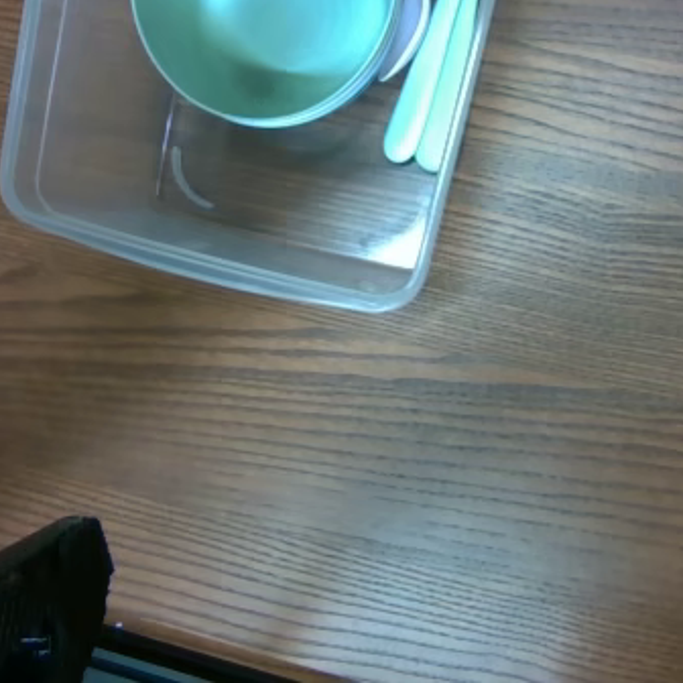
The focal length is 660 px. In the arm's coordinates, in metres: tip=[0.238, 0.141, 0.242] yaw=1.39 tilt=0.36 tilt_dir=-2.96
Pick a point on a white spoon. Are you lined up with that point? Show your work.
White spoon: pixel (413, 21)
Spot straight below the gripper: (478, 340)
Gap right in the image ≈ -0.035 m
Gap up in the image ≈ 0.161 m
Image right, in the arm's axes = (cos(yaw), sin(yaw)) = (cos(1.39), sin(1.39)) = (0.180, 0.984)
Image up, in the arm's axes = (-sin(yaw), cos(yaw)) = (-0.984, 0.180)
Move = gap right × image right + gap up × image up = -0.035 × (0.180, 0.984) + 0.161 × (-0.984, 0.180) = (-0.165, -0.005) m
Target = tip + move = (0.238, 0.141) + (-0.165, -0.005) = (0.073, 0.136) m
Distance to move = √((-0.165)² + (-0.005)²) = 0.165 m
Lined up (within 0.02 m)? 0.165 ≥ 0.02, so no
